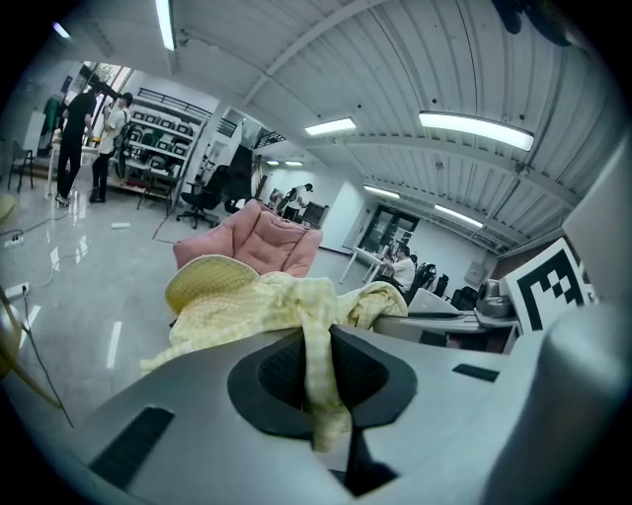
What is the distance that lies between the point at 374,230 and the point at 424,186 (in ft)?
6.808

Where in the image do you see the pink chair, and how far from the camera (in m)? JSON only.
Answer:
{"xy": [252, 240], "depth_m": 1.002}

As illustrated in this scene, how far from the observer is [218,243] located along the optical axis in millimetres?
774

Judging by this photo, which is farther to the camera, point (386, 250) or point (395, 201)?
point (395, 201)

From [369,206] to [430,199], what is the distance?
187.3 cm

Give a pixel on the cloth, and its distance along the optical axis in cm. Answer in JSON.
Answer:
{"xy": [314, 365], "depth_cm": 8.3}

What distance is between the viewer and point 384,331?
13.0 centimetres

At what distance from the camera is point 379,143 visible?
7.367ft

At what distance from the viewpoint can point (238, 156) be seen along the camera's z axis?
4.538m

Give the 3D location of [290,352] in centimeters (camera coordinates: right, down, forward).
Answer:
(-1.5, 5.6, 7.4)

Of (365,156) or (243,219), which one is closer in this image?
(243,219)

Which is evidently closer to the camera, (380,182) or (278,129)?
(278,129)

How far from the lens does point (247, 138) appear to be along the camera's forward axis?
4.301 metres

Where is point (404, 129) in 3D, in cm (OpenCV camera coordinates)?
(138.5, -195.9, 177.4)

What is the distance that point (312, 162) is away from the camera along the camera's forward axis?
466.9cm

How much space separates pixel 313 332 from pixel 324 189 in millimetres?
4850

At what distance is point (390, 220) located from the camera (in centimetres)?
462.3

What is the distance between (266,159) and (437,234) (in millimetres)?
6632

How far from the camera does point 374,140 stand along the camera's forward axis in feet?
7.575
